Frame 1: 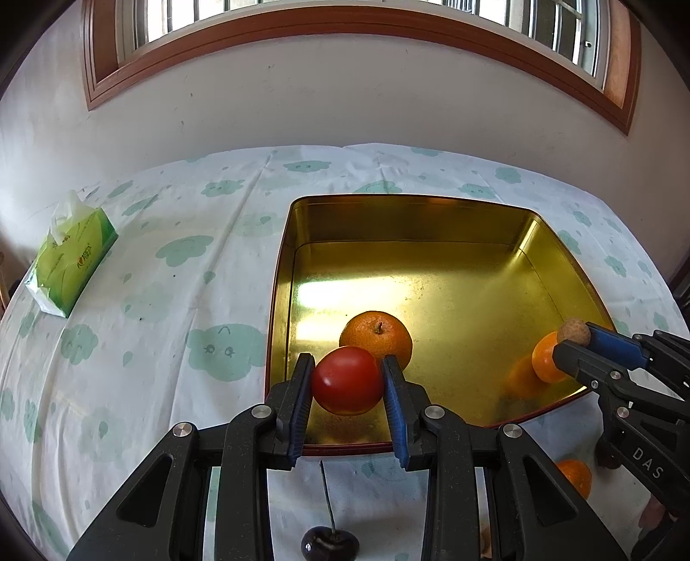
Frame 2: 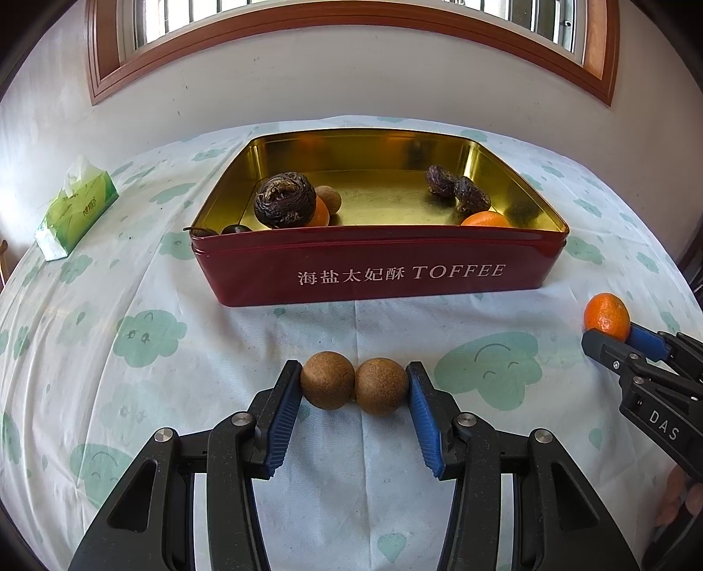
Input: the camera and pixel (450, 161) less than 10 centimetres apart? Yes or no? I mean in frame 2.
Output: No
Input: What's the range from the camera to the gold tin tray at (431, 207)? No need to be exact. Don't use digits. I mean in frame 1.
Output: Twenty-one centimetres
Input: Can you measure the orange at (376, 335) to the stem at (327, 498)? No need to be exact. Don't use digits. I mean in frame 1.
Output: Ten centimetres
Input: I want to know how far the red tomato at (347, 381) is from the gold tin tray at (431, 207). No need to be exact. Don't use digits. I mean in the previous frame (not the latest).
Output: Seventeen centimetres
